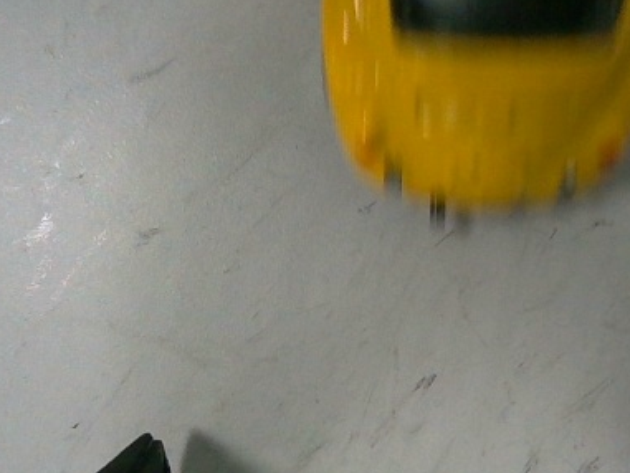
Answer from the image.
- Tell me the distance between the surface at 554,9 and the surface at 288,118. Tell me briefly.
- roughly 4.4 cm
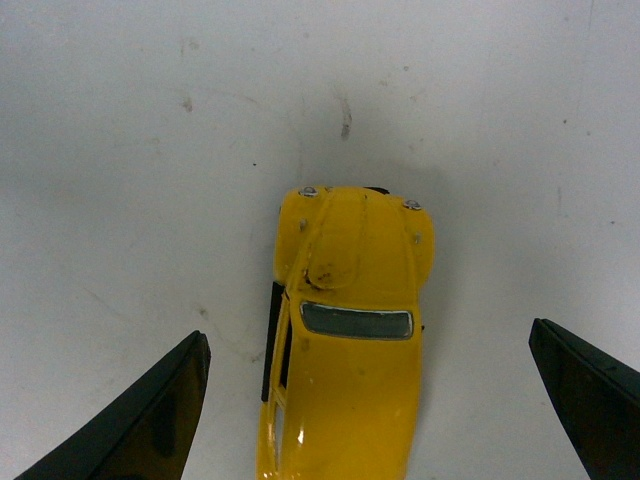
- Tell me the distance between the toy near 345,391 and the surface at 467,343. Tell me briefly.
- roughly 6.8 cm
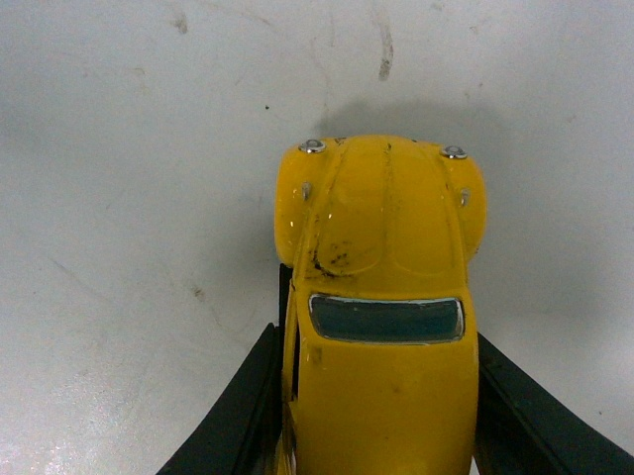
- Tell me the distance between the yellow beetle toy near 381,297 and the surface at 156,82. Tell me briefly.
- roughly 7.8 cm
